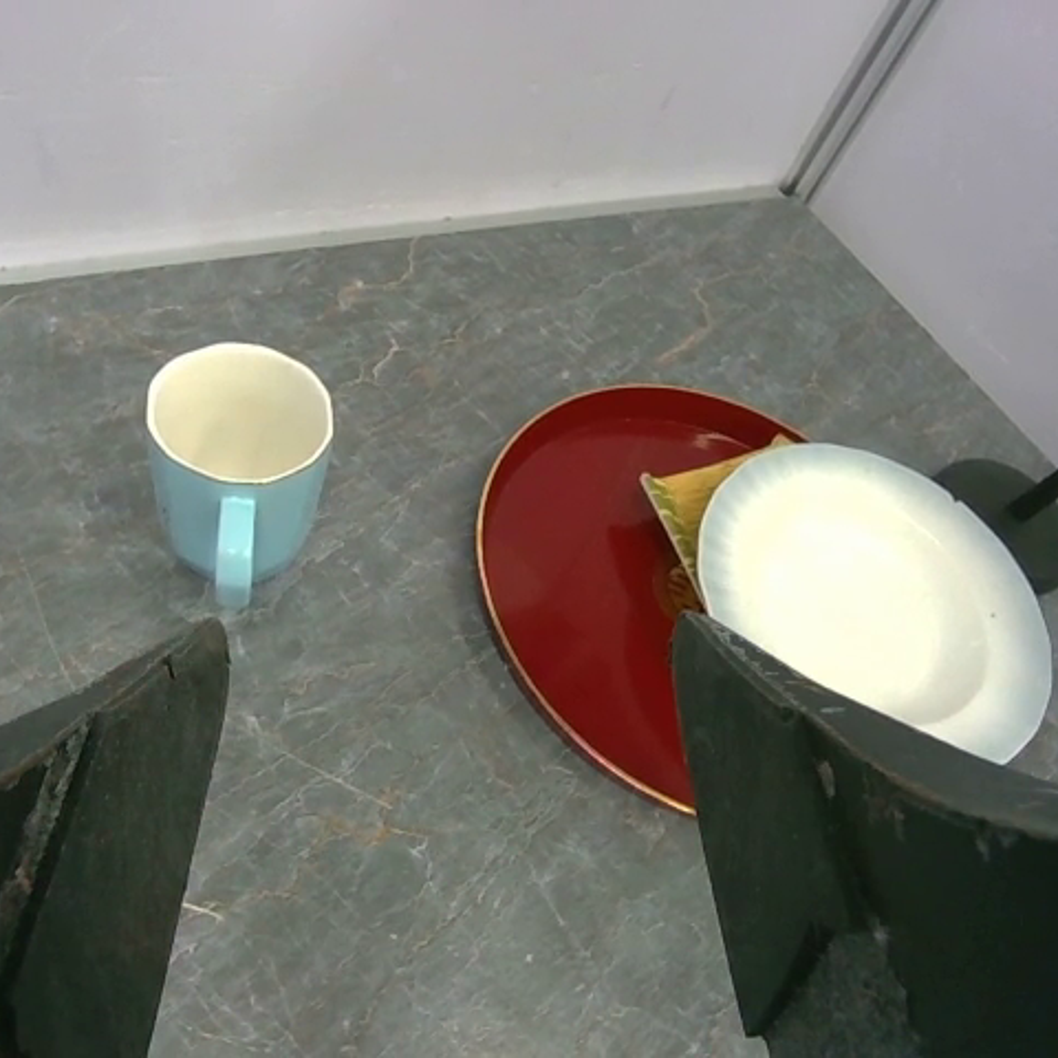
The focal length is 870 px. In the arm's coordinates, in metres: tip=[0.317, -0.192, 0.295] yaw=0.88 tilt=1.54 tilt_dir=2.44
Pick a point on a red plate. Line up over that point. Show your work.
Red plate: at (587, 594)
Spot straight below the gripper: (315, 968)
Offset right in the image ≈ 0.139 m
Offset up in the image ≈ 0.205 m
Image right, in the arm's axes = (cos(yaw), sin(yaw)) = (cos(0.88), sin(0.88)) = (0.637, 0.771)
Image up, in the arm's axes = (-sin(yaw), cos(yaw)) = (-0.771, 0.637)
Move = offset right × image right + offset up × image up = 0.139 × (0.637, 0.771) + 0.205 × (-0.771, 0.637) = (-0.070, 0.238) m
Target = tip + move = (0.317, -0.192) + (-0.070, 0.238) = (0.247, 0.046) m
Length of the move = √((-0.070)² + 0.238²) = 0.248 m
Lined up to begin with (within 0.02 m)? 0.248 ≥ 0.02, so no
